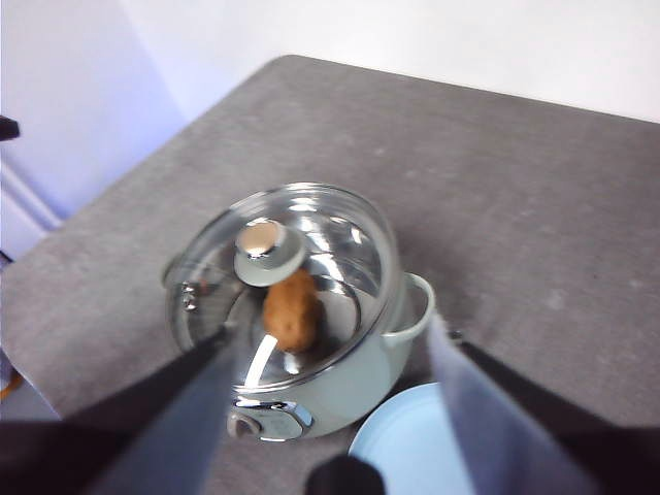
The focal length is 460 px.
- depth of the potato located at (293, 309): 47.5 centimeters
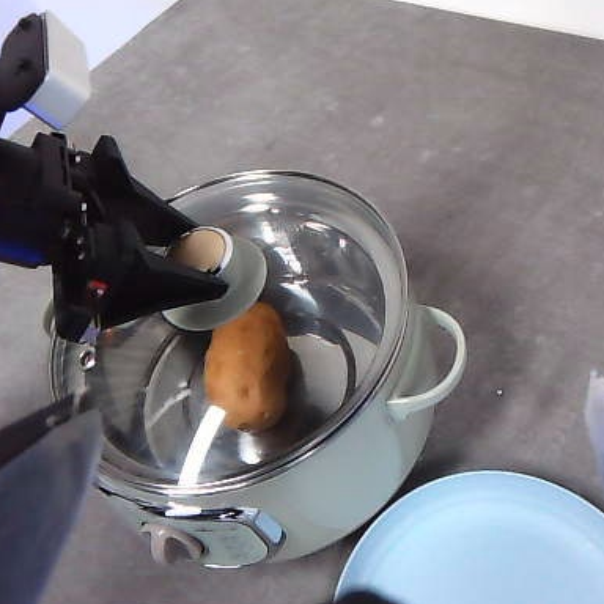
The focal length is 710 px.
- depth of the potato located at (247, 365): 47.0 centimeters
